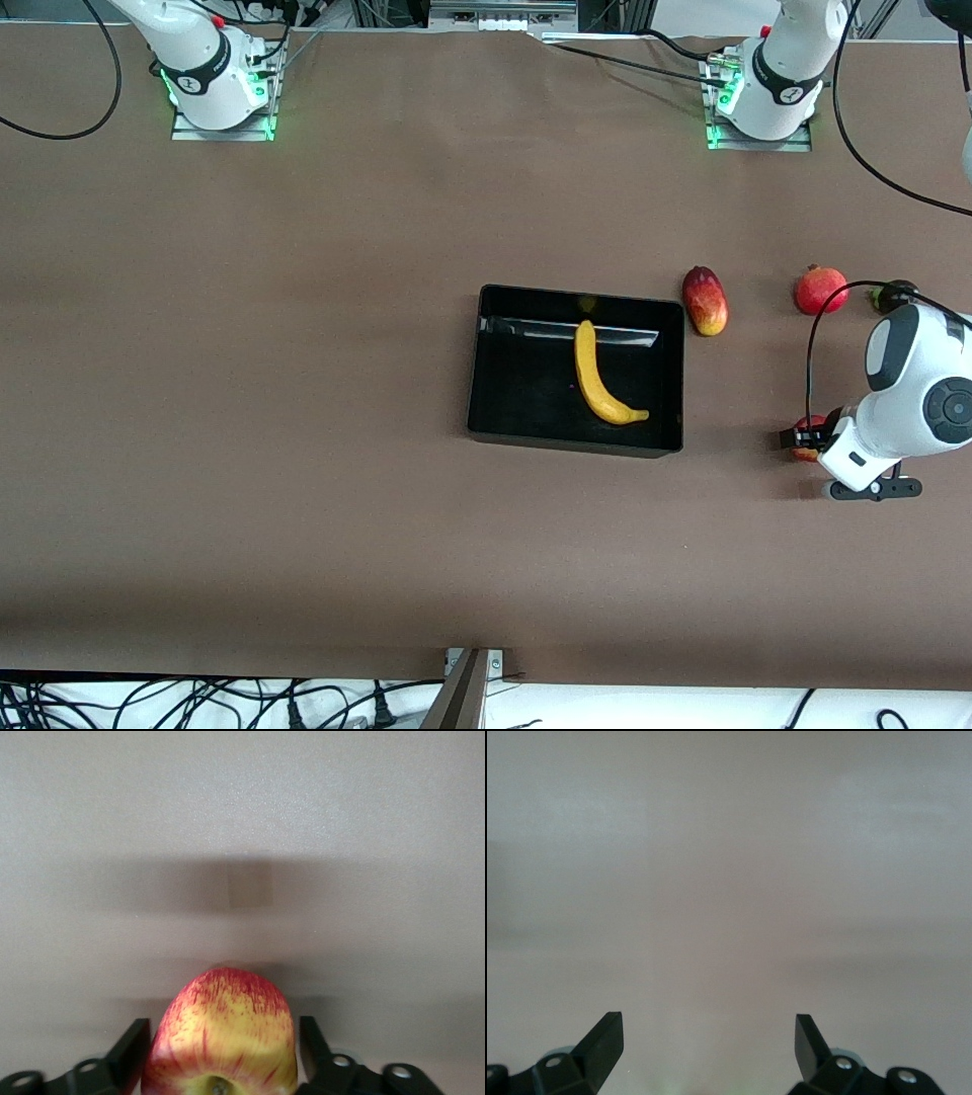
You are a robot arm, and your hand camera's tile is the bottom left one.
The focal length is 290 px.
how far r the fingers from the apple near x=220, y=1034
I need it in inches. approx. 2.2 inches
